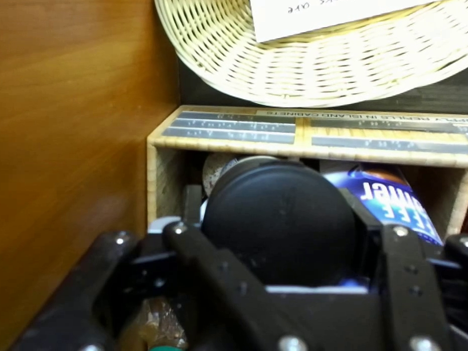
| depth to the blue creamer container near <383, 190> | 200 millimeters |
